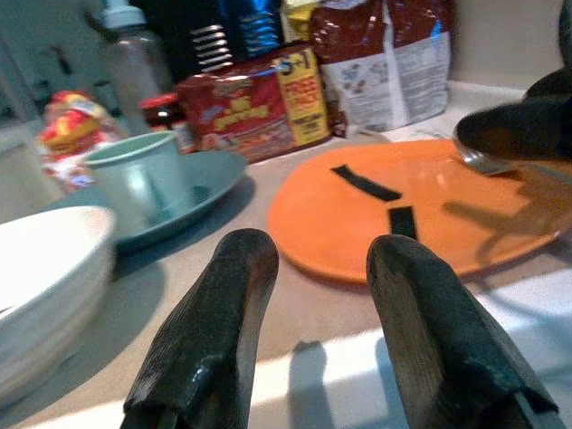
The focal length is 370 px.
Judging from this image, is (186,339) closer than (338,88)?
Yes

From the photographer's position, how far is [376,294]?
4.03 inches

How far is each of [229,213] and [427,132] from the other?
253 mm

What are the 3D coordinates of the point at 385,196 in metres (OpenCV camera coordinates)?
(0.079, -0.014, 0.294)

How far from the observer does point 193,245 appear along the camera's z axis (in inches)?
12.11

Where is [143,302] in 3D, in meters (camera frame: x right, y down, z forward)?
(-0.096, 0.060, 0.251)

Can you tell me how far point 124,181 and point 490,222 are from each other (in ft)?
0.861

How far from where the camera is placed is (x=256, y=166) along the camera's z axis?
18.52 inches

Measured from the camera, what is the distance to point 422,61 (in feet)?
1.464

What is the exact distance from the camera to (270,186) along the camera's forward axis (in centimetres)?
38.9

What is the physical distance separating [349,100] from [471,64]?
0.151 meters

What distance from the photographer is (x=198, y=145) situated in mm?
486

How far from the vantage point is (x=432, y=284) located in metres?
0.071

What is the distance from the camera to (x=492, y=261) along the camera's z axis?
185 mm

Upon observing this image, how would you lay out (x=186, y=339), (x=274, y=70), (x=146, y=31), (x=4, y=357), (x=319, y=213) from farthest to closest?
(x=146, y=31)
(x=274, y=70)
(x=319, y=213)
(x=4, y=357)
(x=186, y=339)

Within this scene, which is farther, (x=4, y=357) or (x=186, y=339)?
(x=4, y=357)

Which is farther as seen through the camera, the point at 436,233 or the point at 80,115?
the point at 80,115

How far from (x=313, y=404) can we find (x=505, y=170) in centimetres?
22.0

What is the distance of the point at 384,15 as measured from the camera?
0.426 m

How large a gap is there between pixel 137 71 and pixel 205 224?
1.031 ft

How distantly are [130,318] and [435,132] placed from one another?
37.0 centimetres

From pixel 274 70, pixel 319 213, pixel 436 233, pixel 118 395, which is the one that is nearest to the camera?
pixel 118 395

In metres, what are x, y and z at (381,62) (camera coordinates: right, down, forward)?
(0.115, -0.182, 0.440)
